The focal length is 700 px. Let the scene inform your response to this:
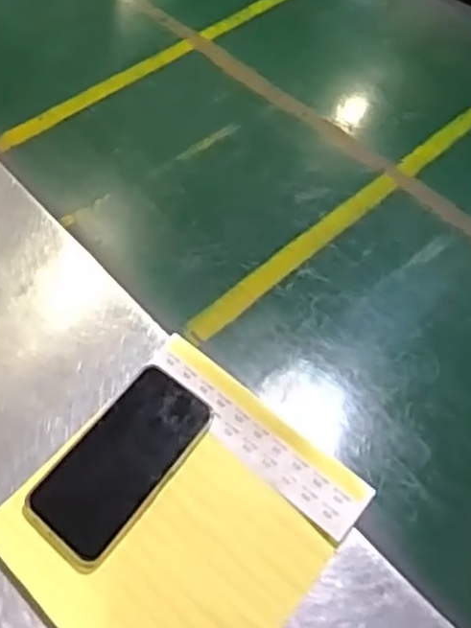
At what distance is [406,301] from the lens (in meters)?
0.767

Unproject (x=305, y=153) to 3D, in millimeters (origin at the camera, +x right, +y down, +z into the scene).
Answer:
(86, -199, 875)

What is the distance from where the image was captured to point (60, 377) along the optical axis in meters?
0.648

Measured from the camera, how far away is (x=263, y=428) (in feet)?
2.103

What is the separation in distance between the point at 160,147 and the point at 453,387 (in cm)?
41.5

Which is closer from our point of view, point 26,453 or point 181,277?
point 26,453

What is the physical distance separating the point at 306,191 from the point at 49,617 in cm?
52.0

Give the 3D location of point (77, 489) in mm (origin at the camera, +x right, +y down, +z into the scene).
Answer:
(-129, 138, 585)

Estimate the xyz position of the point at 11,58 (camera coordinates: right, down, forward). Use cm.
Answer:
(-32.7, -37.4, 95.5)

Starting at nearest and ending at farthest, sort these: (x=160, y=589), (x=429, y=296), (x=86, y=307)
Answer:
(x=160, y=589), (x=86, y=307), (x=429, y=296)

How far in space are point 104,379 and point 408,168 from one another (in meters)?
0.463

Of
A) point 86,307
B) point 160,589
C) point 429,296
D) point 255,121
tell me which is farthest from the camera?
point 255,121

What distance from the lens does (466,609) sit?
622mm

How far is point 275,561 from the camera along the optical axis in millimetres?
591

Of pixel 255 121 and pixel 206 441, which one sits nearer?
pixel 206 441

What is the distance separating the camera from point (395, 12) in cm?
108.0

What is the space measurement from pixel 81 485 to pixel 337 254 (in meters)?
0.371

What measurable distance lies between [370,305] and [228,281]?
0.144 meters

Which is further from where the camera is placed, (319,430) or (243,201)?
(243,201)

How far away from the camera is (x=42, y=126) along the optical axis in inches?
33.16

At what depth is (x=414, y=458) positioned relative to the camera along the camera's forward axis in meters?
0.680

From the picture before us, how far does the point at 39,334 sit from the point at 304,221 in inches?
12.83

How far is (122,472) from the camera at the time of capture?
596 millimetres
